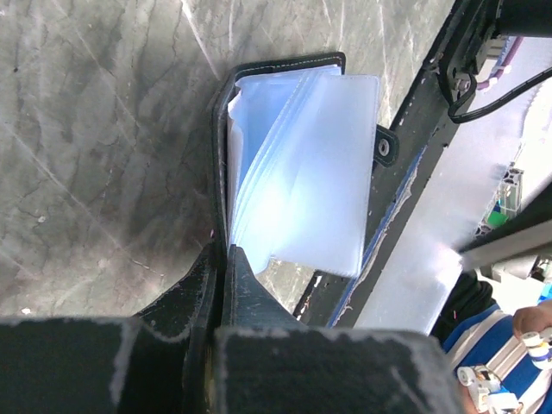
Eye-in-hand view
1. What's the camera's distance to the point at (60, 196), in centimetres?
~12.5 centimetres
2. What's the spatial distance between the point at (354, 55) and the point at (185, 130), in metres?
~0.127 metres
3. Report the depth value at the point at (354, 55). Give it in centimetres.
~22.8 centimetres
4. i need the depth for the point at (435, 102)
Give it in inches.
~13.5 inches
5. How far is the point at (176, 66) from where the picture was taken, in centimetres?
~14.2 centimetres
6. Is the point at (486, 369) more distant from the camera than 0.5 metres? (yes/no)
yes
